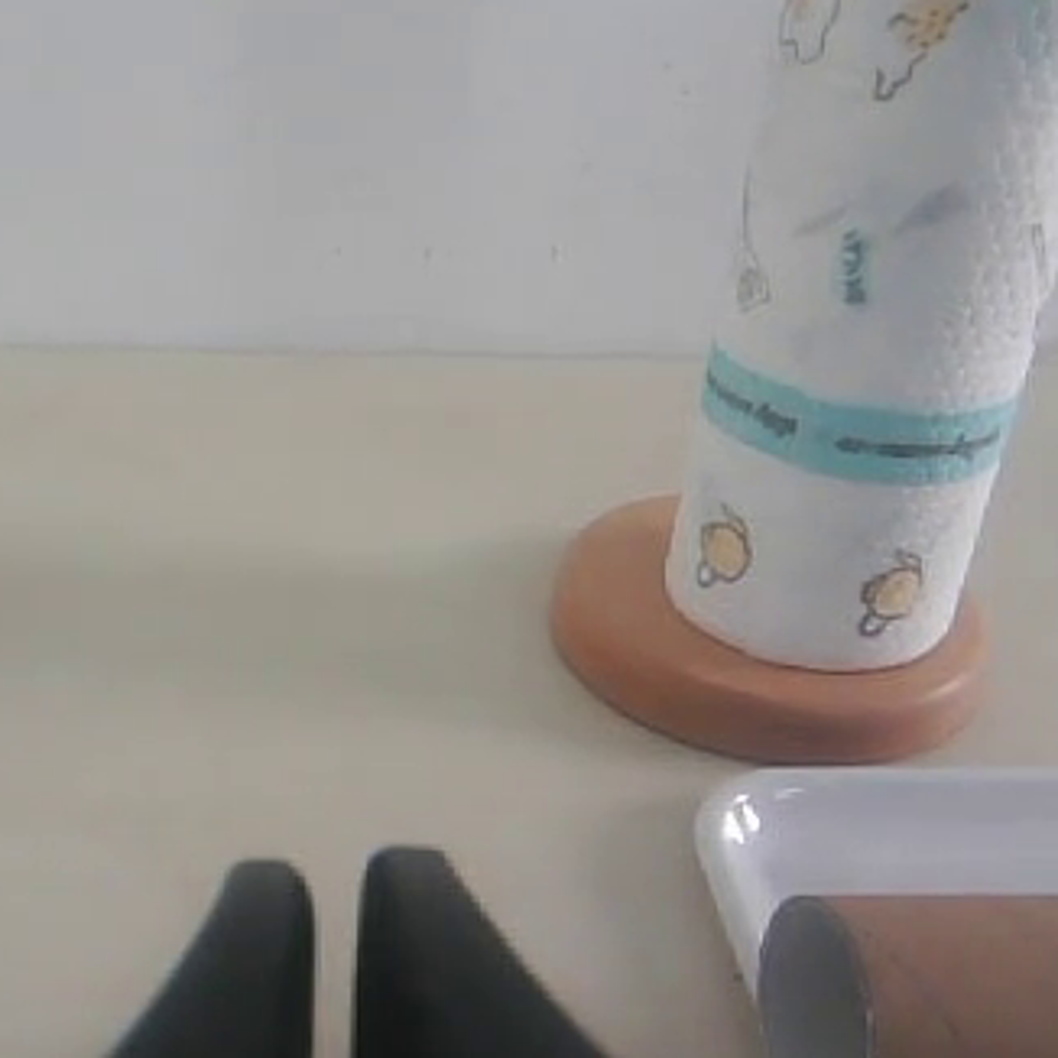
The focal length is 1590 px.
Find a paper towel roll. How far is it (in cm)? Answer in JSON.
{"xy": [949, 40], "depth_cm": 34.0}
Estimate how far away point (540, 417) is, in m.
0.643
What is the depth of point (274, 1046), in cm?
8.7
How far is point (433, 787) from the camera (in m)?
0.434
